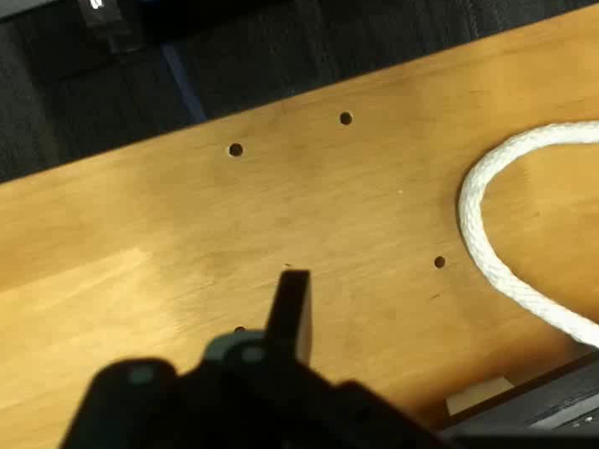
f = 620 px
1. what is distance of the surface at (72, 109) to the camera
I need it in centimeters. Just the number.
117.2
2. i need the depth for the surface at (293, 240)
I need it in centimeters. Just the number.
45.5
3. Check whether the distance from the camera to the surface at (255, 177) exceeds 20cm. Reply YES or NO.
YES
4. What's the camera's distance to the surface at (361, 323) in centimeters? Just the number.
47.3
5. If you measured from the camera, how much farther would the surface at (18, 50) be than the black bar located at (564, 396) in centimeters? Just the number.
67.0
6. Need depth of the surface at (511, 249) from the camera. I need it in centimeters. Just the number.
47.8
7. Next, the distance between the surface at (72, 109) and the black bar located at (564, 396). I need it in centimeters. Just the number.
99.7
